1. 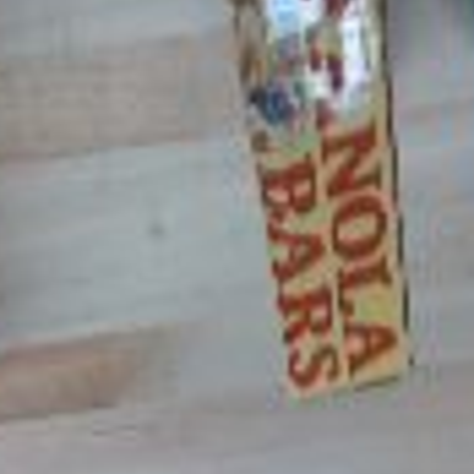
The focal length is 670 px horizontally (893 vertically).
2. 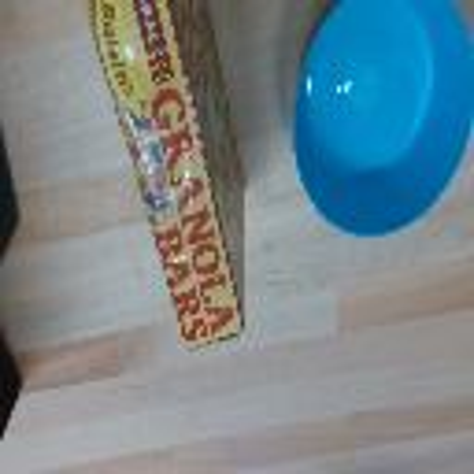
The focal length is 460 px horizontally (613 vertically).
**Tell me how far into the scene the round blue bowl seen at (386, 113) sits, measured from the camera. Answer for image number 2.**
Approx. 13.3 in.

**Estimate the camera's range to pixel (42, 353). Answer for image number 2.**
Approx. 16.5 in.

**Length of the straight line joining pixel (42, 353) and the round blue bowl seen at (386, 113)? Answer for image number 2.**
Approx. 13.1 in.

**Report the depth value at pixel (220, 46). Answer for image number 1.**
Approx. 11.3 in.

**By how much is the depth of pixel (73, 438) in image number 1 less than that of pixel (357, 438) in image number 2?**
3.0 in.

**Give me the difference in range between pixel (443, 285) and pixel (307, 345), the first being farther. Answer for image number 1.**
Approx. 5.7 in.

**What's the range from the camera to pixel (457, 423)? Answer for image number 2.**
Approx. 17.5 in.

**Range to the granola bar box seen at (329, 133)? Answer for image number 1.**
Approx. 6.4 in.

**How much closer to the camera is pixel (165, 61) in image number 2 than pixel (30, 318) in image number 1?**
5.4 in.

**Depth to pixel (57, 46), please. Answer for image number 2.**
Approx. 12.8 in.

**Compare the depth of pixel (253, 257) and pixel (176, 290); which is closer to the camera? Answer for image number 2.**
Pixel (176, 290).

